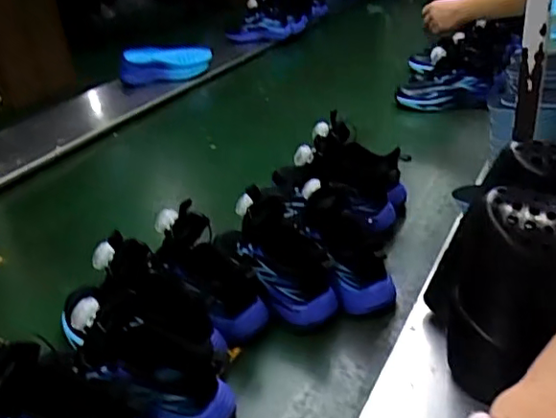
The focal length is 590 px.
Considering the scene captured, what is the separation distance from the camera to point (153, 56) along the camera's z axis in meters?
1.429

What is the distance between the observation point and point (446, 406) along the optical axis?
54.5 cm

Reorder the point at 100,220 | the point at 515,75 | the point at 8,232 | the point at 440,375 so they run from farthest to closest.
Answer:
the point at 100,220
the point at 8,232
the point at 515,75
the point at 440,375

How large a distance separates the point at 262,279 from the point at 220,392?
163 millimetres

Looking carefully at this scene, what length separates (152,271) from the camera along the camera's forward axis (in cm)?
66.0

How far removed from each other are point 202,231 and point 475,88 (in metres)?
0.819

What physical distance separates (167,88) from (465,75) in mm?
719

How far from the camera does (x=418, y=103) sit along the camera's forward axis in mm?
1282

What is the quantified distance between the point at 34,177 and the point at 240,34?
82.2cm

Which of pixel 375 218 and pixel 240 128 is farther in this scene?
pixel 240 128

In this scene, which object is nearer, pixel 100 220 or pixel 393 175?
pixel 393 175

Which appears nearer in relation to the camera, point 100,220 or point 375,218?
point 375,218

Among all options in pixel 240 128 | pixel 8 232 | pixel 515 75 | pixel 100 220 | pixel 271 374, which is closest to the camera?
pixel 271 374

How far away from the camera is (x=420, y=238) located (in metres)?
0.819

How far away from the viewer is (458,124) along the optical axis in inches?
49.81

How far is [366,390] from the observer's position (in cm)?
59.5

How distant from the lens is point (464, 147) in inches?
49.53

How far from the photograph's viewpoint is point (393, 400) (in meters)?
0.544

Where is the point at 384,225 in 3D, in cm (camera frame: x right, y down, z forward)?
(15.2, 2.4, 84.1)

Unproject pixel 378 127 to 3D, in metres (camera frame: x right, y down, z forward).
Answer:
(0.223, -0.181, 1.320)

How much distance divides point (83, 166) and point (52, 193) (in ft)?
0.274

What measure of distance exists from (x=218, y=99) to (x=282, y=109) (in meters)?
0.169

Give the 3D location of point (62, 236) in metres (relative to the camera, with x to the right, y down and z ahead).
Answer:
(-0.423, 0.054, 1.164)
